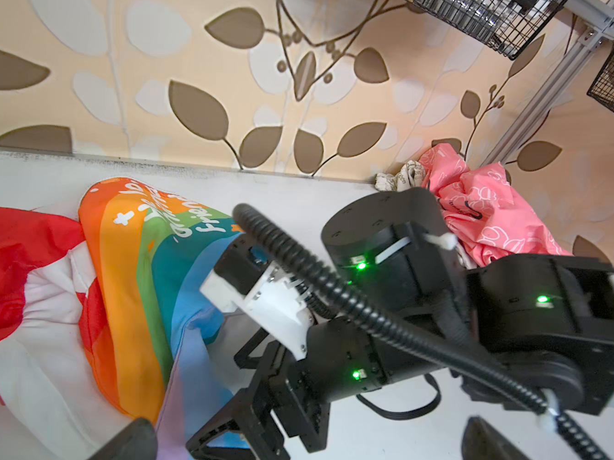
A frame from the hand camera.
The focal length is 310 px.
Need the left-right offset of the rainbow-striped cloth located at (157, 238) wrt the fingertips. Use a full sentence. Seen from the wrist camera, the rainbow-striped cloth is offset from the fingertips by 15.1 centimetres to the left.
How much more forward travel do the fingers need to be level with the rainbow-striped cloth? Use a full sentence. Only counting the approach direction, the rainbow-striped cloth is forward of the fingertip plane by 22.5 centimetres.
